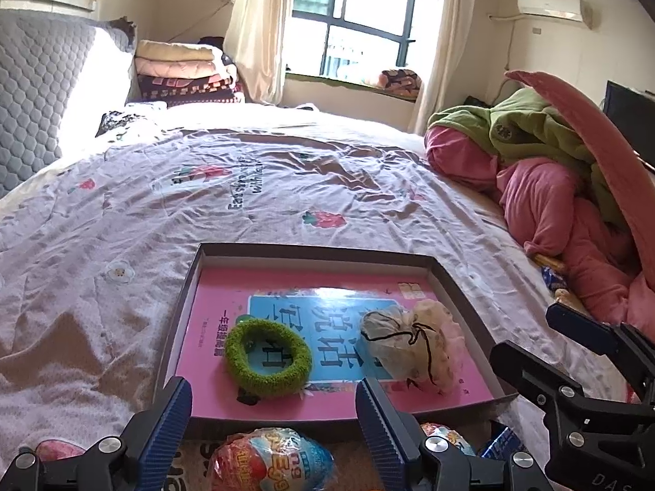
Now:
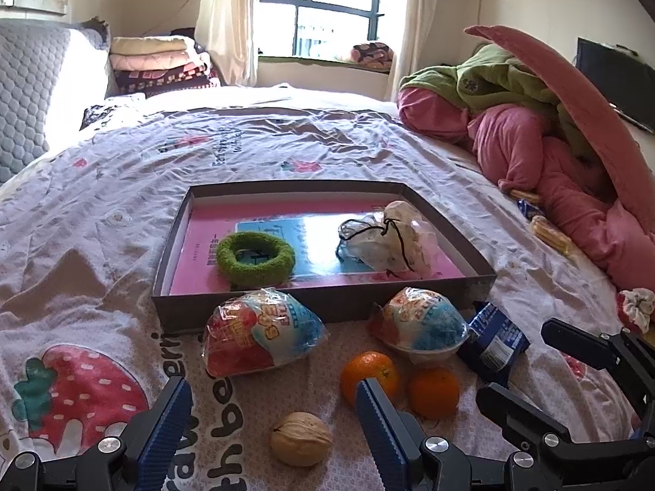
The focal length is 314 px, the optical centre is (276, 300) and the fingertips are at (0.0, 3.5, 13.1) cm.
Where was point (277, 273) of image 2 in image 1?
[291, 386]
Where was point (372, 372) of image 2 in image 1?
out of view
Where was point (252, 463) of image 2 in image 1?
out of view
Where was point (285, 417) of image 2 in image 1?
out of view
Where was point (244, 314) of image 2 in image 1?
[254, 465]
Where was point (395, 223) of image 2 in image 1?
[425, 331]
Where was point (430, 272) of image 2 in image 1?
[452, 382]
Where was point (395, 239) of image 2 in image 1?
[423, 350]
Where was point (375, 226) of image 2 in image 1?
[403, 332]
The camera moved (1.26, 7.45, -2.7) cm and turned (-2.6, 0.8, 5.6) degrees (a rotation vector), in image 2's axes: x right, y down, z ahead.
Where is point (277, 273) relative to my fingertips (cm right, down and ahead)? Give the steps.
Same point in image 1: (291, 386)
Lens distortion: small
With the camera's turn undone = (291, 386) rotated by (2.6, -0.8, -5.6) degrees = (294, 369)
Shift in y = 369 - 273 = 96 px
Pixels from centre = 369 - 300 = 69 px
Depth = (focal length * move down - pixels from centre * move ahead) / shift = (314 * 7.45 - 69 * (-2.7)) / 96 = (2339.3 - (-186.3)) / 96 = 2525.6 / 96 = 26.3 cm
Right of the camera = (x - centre x) * depth / focal length = (277 - 276) * 26.3 / 314 = 0.1 cm
Down from the camera = (y - centre y) * depth / focal length = (273 - 300) * 26.3 / 314 = -2.3 cm
Offset = (right, down, depth) - fingertips = (0.1, -2.3, 26.3) - (0.0, 3.5, 13.1) = (0.1, -5.8, 13.2) cm
Between the fingers? no
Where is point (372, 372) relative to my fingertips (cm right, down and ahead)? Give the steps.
Same point in image 1: out of view, so can't triangulate
Estimated depth ≈ 18.2 cm
Right of the camera ≈ 5.8 cm
Down from the camera ≈ 4.4 cm
Offset = (right, down, depth) - fingertips = (5.8, 4.4, 18.2) - (0.0, 3.5, 13.1) = (5.8, 0.9, 5.1) cm
Between the fingers? no
